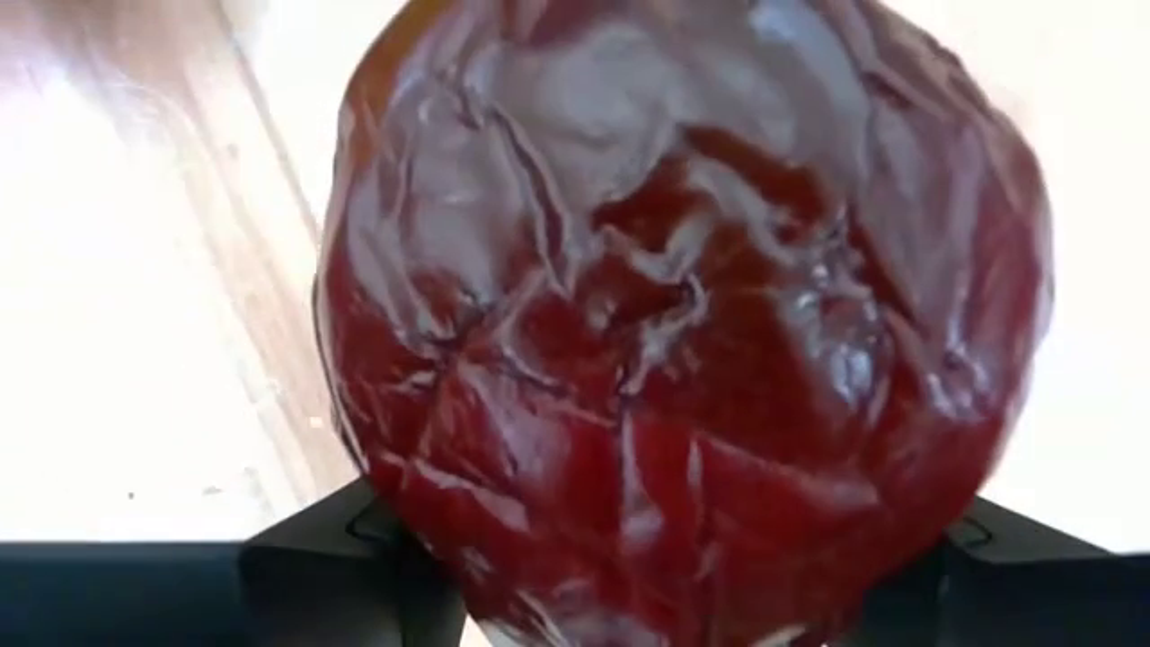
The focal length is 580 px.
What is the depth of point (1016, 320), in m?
0.06
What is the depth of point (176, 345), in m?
0.12
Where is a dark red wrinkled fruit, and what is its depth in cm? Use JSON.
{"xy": [683, 308], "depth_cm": 6.0}
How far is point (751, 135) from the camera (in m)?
0.06
